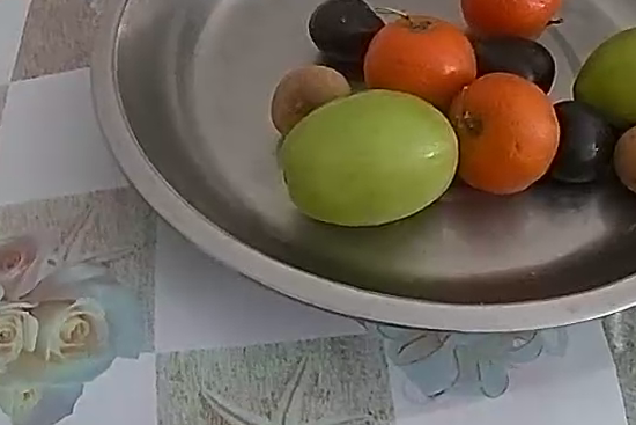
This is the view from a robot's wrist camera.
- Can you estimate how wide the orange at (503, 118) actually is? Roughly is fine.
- 31 millimetres
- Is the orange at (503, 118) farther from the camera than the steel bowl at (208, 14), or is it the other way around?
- The steel bowl
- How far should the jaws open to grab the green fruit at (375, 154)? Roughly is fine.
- 51 millimetres
